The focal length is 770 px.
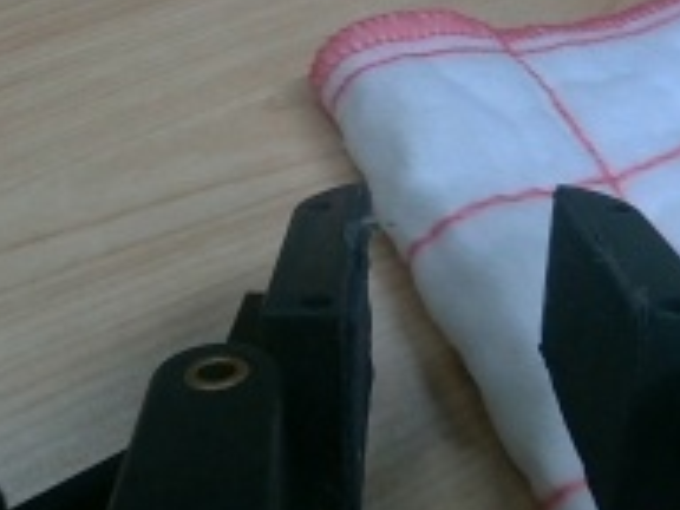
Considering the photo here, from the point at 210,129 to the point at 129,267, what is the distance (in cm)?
3.4

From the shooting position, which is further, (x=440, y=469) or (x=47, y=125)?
(x=47, y=125)

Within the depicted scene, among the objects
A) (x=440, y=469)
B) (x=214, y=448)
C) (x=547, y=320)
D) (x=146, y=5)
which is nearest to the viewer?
(x=214, y=448)

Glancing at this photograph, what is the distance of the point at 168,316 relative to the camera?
13.1 centimetres

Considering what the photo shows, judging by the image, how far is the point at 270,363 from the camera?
7.3cm

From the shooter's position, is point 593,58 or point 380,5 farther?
point 380,5

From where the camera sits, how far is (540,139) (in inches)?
5.53

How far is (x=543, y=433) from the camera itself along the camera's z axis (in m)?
0.109

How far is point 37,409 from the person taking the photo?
0.121 meters

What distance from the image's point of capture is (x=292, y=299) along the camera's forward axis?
0.252ft

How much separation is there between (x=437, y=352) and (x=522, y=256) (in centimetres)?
2.2

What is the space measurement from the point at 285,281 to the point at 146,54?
10.1 centimetres

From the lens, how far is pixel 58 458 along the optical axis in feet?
0.385

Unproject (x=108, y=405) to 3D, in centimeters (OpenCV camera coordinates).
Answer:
(-3.6, 2.3, 12.2)

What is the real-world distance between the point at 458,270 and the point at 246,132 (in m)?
0.055

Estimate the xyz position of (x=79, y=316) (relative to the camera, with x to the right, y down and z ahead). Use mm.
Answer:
(-43, 10, 130)

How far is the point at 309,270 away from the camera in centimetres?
8.2

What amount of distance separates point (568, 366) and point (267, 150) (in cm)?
8.3

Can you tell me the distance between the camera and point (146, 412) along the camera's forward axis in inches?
2.69

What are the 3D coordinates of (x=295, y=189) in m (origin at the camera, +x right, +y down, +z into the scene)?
(-0.008, -0.013, 0.148)

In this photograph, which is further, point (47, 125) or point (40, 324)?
point (47, 125)

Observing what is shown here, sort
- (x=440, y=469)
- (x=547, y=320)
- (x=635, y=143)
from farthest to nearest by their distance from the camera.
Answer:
(x=635, y=143)
(x=440, y=469)
(x=547, y=320)

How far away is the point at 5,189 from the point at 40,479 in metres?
0.055
